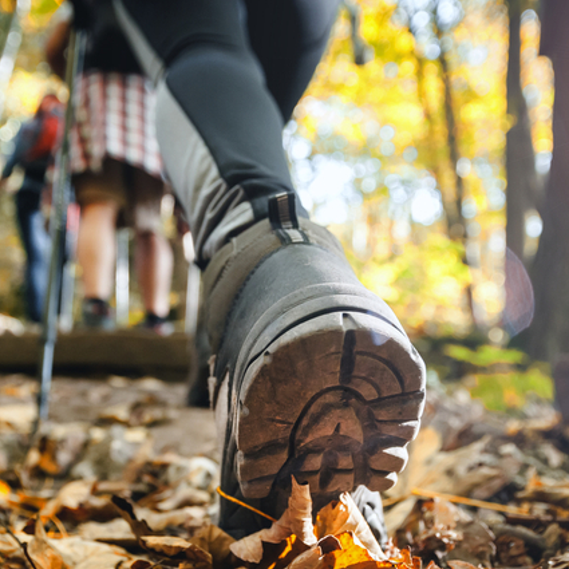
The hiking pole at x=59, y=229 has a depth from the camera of 1.4 metres.
